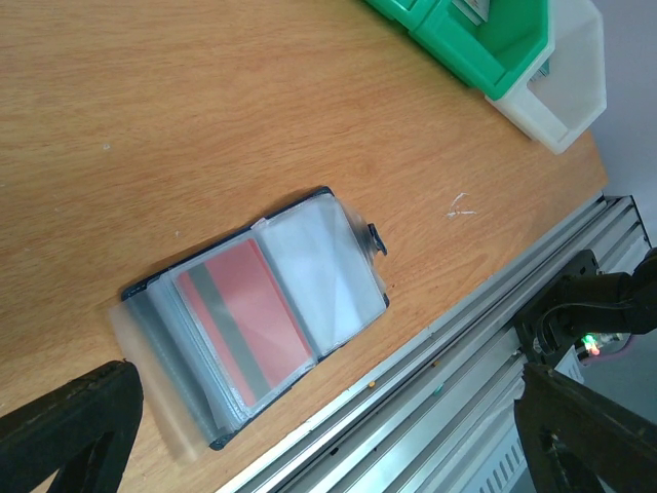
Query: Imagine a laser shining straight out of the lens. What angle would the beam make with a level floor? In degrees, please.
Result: 54
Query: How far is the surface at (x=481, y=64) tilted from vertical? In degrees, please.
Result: 48
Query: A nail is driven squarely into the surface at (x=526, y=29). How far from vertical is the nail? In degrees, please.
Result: 88
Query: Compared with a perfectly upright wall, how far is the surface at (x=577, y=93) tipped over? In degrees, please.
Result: 1
